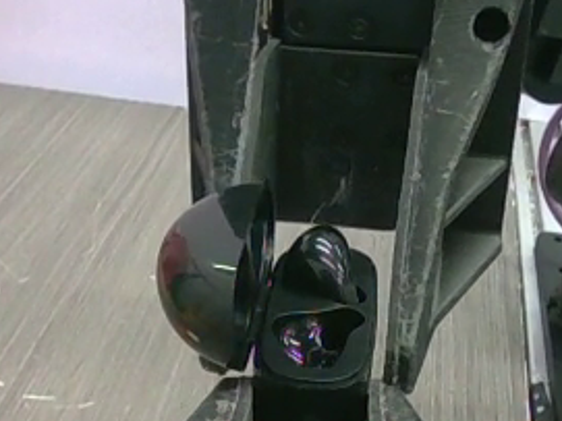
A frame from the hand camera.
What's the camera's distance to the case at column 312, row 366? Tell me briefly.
The case at column 312, row 366 is at a depth of 13.1 cm.
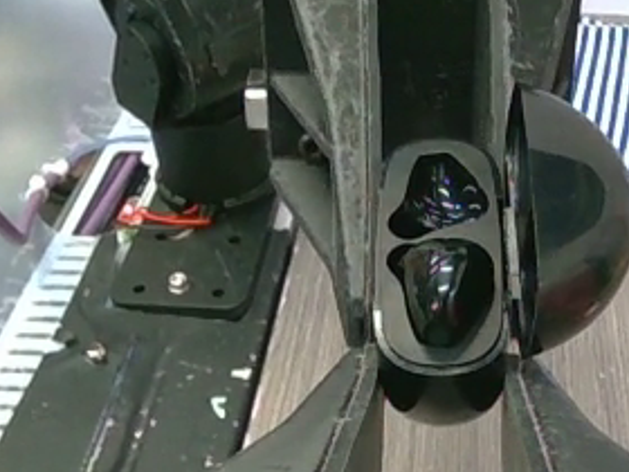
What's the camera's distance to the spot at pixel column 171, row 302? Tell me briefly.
The spot at pixel column 171, row 302 is at a depth of 45.5 cm.
